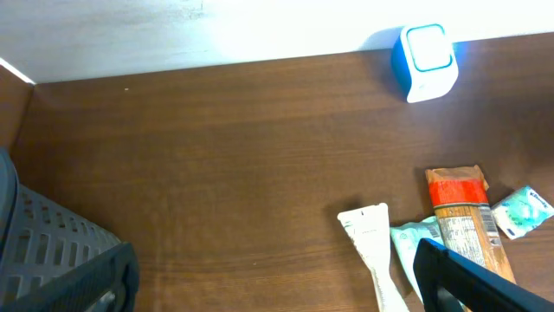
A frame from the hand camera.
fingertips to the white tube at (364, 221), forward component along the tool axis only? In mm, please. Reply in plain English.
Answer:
Roughly 277mm.
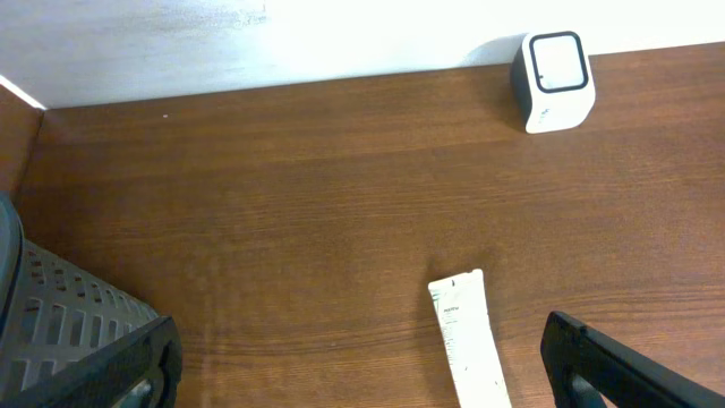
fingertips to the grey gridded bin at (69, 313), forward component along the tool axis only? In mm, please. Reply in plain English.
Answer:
Roughly 144mm.
